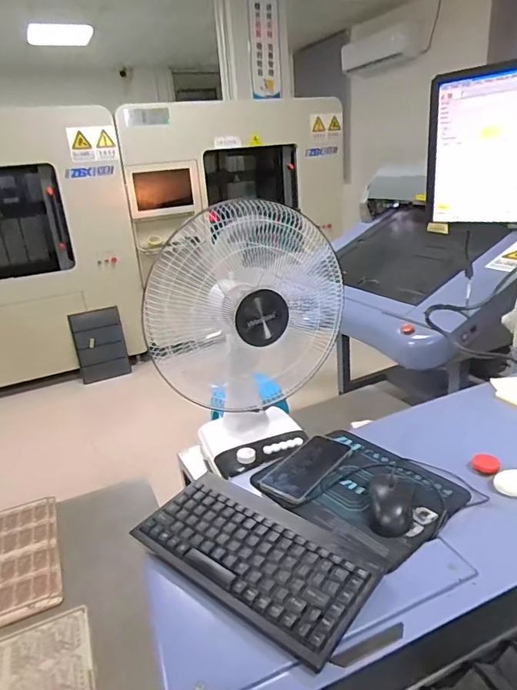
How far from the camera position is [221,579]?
1.735 ft

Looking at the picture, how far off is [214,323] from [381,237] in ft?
5.72

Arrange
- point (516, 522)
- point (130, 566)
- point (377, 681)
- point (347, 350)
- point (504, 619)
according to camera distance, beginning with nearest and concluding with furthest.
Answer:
1. point (377, 681)
2. point (504, 619)
3. point (516, 522)
4. point (130, 566)
5. point (347, 350)

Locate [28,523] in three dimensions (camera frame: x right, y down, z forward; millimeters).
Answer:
(-518, 401, 1060)

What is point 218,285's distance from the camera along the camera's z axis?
1.09 meters

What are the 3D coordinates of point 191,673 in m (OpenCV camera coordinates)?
(-0.063, 0.308, 0.441)

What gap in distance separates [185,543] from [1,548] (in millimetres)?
642

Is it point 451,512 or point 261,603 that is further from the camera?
point 451,512

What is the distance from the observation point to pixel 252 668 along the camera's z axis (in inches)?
17.67

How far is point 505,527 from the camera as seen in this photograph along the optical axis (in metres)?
0.60

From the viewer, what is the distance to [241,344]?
3.877ft

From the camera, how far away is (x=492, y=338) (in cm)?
161.9

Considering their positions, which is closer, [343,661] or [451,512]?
[343,661]

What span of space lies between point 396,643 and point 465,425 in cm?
46.5

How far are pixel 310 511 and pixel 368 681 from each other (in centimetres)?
22.6

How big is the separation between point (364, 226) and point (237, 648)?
2.57 metres

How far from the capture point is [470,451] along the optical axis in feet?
2.58

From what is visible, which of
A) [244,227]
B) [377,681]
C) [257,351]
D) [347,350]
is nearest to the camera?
[377,681]

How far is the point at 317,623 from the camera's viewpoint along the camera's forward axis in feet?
1.55

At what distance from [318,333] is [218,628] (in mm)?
775

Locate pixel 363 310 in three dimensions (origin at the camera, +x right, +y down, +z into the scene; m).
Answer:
(0.393, -0.128, 1.758)

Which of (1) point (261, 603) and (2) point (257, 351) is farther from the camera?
(2) point (257, 351)

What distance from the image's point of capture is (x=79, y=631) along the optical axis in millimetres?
802
